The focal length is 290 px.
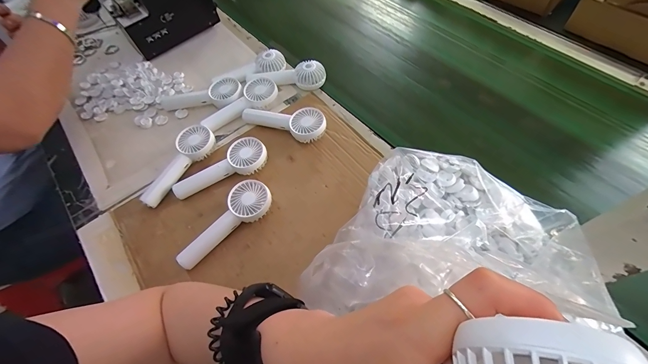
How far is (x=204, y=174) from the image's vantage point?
1.438 ft

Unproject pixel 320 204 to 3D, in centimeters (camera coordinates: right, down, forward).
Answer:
(-0.6, 3.3, 42.9)

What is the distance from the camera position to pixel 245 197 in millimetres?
403

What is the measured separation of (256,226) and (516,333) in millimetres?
353

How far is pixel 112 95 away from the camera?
54.0 centimetres

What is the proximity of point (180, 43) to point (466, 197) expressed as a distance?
2.102 ft

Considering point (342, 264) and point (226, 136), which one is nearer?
point (342, 264)

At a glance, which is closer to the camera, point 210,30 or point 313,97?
point 313,97

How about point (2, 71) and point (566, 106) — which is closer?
point (2, 71)

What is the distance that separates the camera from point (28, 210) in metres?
0.544

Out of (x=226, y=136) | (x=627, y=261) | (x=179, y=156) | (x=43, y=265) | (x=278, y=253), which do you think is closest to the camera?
(x=627, y=261)

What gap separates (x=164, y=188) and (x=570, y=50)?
0.766 meters

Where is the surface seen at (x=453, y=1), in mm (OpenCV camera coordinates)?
(293, -410, 665)

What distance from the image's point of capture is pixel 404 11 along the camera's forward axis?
0.669 m

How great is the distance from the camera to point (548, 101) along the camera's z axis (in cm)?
55.0

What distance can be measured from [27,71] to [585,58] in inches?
36.37

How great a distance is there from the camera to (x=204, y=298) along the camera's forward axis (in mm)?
280

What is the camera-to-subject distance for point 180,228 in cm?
41.5

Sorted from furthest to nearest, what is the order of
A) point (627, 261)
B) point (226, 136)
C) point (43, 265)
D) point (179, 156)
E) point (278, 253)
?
1. point (43, 265)
2. point (226, 136)
3. point (179, 156)
4. point (278, 253)
5. point (627, 261)

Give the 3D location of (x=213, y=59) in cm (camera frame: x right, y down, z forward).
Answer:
(-22.1, -24.5, 58.5)

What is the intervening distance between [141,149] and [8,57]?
0.644 ft

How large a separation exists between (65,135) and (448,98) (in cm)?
67.5

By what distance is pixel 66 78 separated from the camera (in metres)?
0.515
